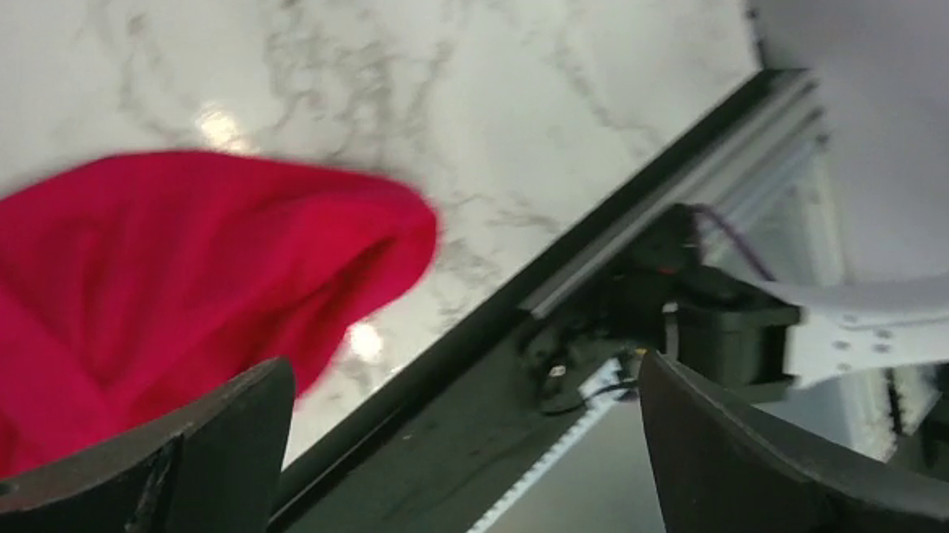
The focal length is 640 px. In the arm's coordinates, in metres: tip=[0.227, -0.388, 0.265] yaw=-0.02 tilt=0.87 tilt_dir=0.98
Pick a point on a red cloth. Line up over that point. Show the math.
Red cloth: at (112, 290)
Spot straight below the gripper: (242, 265)
Gap right in the picture ≈ -0.059 m
Gap up in the picture ≈ -0.008 m
Picture right, in the arm's axes = (cos(yaw), sin(yaw)) = (cos(-0.02), sin(-0.02)) = (1.000, -0.020)
Picture up, in the arm's axes = (-sin(yaw), cos(yaw)) = (0.020, 1.000)
Move = gap right · picture right + gap up · picture up = -0.059 · (1.000, -0.020) + (-0.008) · (0.020, 1.000) = (-0.059, -0.007) m
Target = tip + move = (0.227, -0.388) + (-0.059, -0.007) = (0.168, -0.395) m
Length of the move = √((-0.059)² + (-0.007)²) = 0.059 m
Lined up already (within 0.02 m)? 0.059 ≥ 0.02, so no
